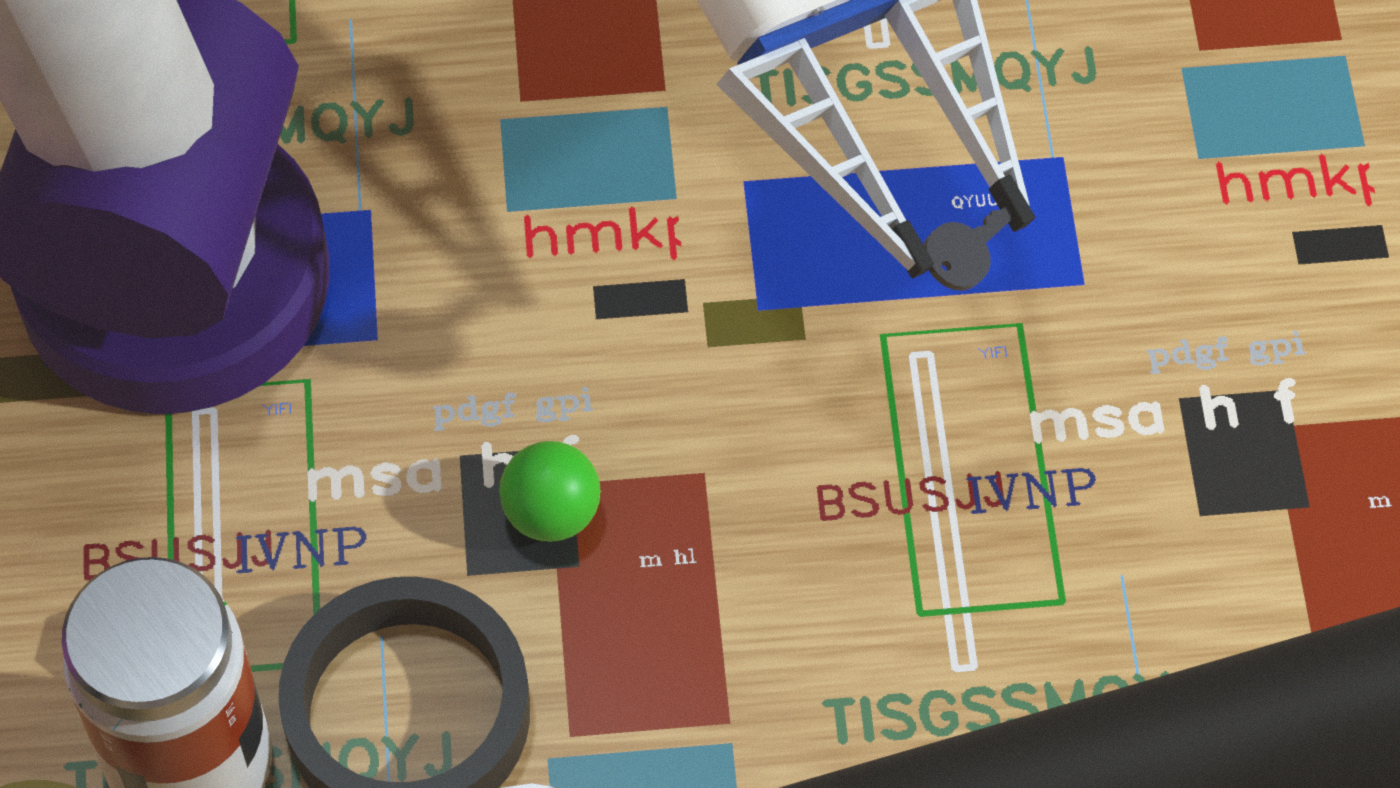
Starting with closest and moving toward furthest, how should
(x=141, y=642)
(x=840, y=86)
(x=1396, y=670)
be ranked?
(x=1396, y=670) < (x=141, y=642) < (x=840, y=86)

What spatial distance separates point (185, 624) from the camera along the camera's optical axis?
3.910 feet

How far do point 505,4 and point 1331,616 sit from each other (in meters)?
0.443

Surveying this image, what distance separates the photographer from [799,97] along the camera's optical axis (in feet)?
4.747

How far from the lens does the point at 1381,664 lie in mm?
857

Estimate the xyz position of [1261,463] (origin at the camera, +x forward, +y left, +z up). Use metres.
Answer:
(1.364, -0.227, -0.028)

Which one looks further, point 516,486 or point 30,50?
point 516,486

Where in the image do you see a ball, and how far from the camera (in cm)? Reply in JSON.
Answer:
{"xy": [549, 491], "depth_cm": 131.6}

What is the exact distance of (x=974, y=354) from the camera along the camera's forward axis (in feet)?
4.553

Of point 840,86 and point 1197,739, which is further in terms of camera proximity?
point 840,86

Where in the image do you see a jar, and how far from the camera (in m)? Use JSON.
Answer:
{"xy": [164, 680], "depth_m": 1.182}

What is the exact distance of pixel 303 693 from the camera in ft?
4.232

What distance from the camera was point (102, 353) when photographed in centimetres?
134.7

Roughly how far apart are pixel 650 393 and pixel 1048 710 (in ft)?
1.647

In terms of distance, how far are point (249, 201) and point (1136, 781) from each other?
549 millimetres

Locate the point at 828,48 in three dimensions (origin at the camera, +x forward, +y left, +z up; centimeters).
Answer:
(145.9, -5.6, 14.9)

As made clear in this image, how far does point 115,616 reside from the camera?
1.193 metres

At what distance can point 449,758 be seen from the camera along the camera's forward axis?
1.303 metres

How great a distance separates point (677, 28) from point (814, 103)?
8.66 inches
